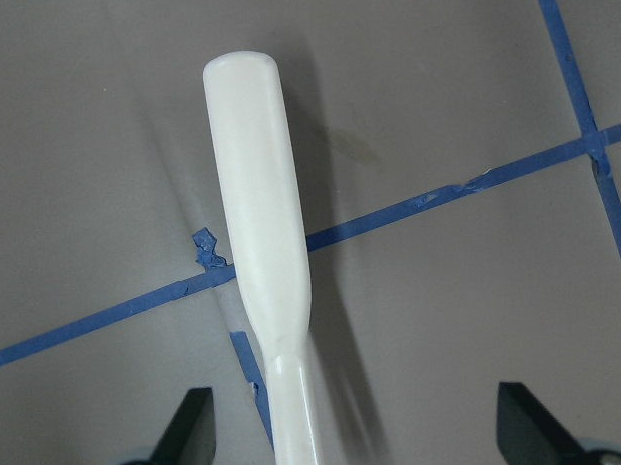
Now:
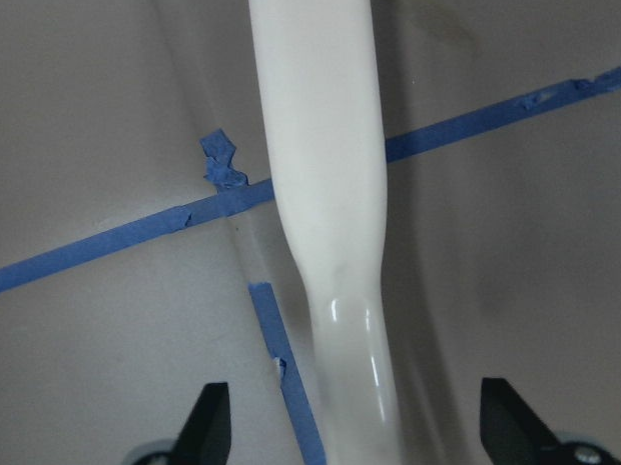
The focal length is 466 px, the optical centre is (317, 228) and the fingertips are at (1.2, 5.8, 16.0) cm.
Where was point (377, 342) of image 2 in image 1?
[306, 387]
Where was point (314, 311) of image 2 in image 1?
[265, 364]
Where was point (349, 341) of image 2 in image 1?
[288, 386]
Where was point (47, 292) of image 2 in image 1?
[91, 342]
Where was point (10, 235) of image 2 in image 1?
[63, 305]
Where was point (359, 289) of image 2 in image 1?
[293, 351]
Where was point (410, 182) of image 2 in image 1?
[337, 260]
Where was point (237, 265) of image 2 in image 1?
[222, 320]
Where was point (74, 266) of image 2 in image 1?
[109, 324]
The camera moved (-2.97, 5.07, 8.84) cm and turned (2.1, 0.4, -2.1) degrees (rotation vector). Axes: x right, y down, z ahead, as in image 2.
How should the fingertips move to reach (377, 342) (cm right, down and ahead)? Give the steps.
Same point in image 1: (306, 387)
Lens distortion: small
Without the rotation = (306, 387) rotated by (-2.1, -0.4, 2.1) degrees = (296, 406)
Disparity in x = 296 − 377 = -81 px
Pixels from centre = 296 − 317 = -21 px
Depth = (focal length × move right − pixels from centre × move ahead) ÷ disparity = (466 × (-2.97) − (-21) × 8.84) ÷ (-81) = (-1384.02 − (-185.64)) ÷ (-81) = -1198.38 ÷ (-81) = 14.8 cm
Right of the camera = (x − centre x) × depth ÷ focal length = (377 − 317) × 14.8 ÷ 466 = 1.9 cm
Down from the camera = (y − centre y) × depth ÷ focal length = (342 − 228) × 14.8 ÷ 466 = 3.6 cm
From the fingertips = (right, down, depth) − fingertips = (1.9, 3.6, 14.8) − (1.2, 5.8, 16.0) = (0.7, -2.2, -1.2) cm
If I closed now, would that point be between the fingertips? no
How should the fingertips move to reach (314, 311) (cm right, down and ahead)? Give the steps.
Same point in image 1: (265, 364)
Lens distortion: small
Without the rotation = (265, 364) rotated by (-2.1, -0.4, 2.1) degrees = (256, 381)
Disparity in y = 381 − 311 = 70 px
Pixels from centre = 381 − 228 = 153 px
Depth = (focal length × move down − pixels from centre × move ahead) ÷ disparity = (466 × 5.07 − 153 × 8.84) ÷ 70 = (2362.62 − 1352.52) ÷ 70 = 1010.1 ÷ 70 = 14.4 cm
Right of the camera = (x − centre x) × depth ÷ focal length = (314 − 317) × 14.4 ÷ 466 = -0.1 cm
Down from the camera = (y − centre y) × depth ÷ focal length = (311 − 228) × 14.4 ÷ 466 = 2.6 cm
From the fingertips = (right, down, depth) − fingertips = (-0.1, 2.6, 14.4) − (1.2, 5.8, 16.0) = (-1.3, -3.2, -1.6) cm
If I closed now, would that point be between the fingertips? no
